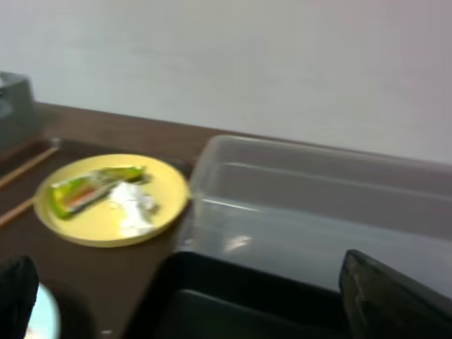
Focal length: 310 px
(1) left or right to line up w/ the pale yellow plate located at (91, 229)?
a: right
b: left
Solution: b: left
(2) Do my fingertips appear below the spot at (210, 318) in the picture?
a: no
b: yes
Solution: a: no
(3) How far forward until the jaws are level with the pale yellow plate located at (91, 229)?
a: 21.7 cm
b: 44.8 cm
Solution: a: 21.7 cm
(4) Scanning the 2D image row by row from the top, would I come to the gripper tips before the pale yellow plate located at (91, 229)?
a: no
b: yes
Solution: a: no
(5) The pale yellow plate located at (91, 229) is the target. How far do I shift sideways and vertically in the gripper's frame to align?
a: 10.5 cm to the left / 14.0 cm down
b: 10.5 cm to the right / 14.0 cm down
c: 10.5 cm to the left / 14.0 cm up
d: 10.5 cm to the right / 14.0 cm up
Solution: a: 10.5 cm to the left / 14.0 cm down
